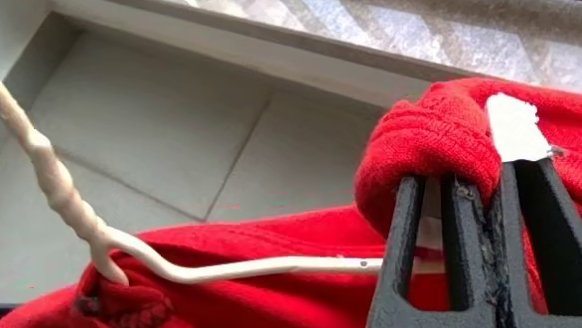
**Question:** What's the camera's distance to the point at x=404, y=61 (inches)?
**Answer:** Approximately 26.0 inches.

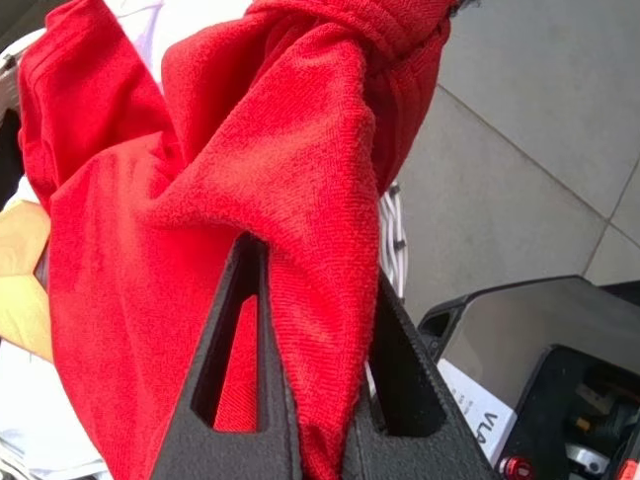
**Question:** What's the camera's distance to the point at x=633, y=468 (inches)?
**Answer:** Approximately 18.5 inches.

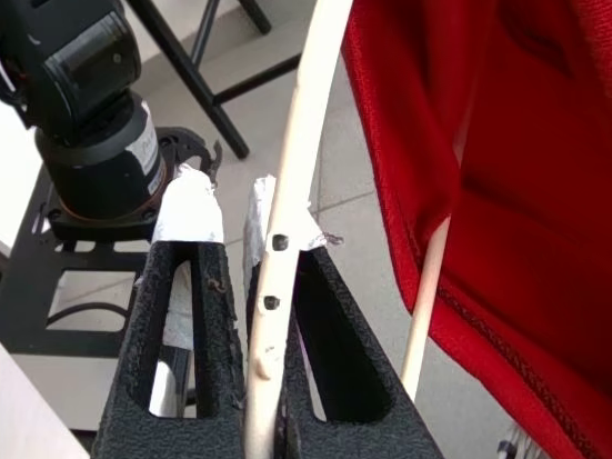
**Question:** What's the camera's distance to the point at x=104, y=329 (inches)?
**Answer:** Approximately 19.3 inches.

